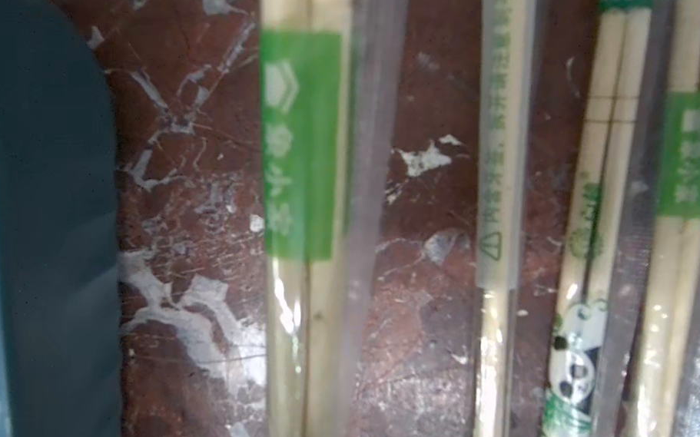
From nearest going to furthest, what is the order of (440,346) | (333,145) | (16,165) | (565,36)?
(333,145) → (16,165) → (565,36) → (440,346)

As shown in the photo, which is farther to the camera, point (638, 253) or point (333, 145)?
point (638, 253)

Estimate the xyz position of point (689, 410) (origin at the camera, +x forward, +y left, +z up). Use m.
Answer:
(0.142, -0.085, -0.045)

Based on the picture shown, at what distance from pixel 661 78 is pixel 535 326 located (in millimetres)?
65

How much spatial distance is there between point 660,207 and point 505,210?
0.036 meters

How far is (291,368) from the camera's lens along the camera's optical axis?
76 mm

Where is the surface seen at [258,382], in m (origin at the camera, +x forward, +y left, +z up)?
(0.163, 0.030, -0.048)

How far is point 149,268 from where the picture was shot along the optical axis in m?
0.158

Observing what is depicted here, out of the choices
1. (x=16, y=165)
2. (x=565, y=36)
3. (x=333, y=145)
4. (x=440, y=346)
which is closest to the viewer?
(x=333, y=145)

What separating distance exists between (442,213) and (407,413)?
5.8cm

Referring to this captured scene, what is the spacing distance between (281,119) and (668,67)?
105mm

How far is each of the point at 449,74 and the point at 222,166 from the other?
6.7 cm

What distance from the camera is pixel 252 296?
15.6 cm

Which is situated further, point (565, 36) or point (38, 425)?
point (565, 36)

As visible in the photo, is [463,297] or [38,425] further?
[463,297]

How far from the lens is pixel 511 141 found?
0.127 m

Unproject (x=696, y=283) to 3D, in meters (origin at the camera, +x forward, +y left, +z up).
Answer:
(0.134, -0.082, -0.014)

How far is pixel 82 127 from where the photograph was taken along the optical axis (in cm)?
12.0

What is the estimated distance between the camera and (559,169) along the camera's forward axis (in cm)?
13.8

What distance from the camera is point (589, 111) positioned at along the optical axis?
0.130 metres

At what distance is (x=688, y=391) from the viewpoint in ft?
0.462

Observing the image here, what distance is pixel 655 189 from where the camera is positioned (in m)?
0.131

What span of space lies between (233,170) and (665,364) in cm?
12.2
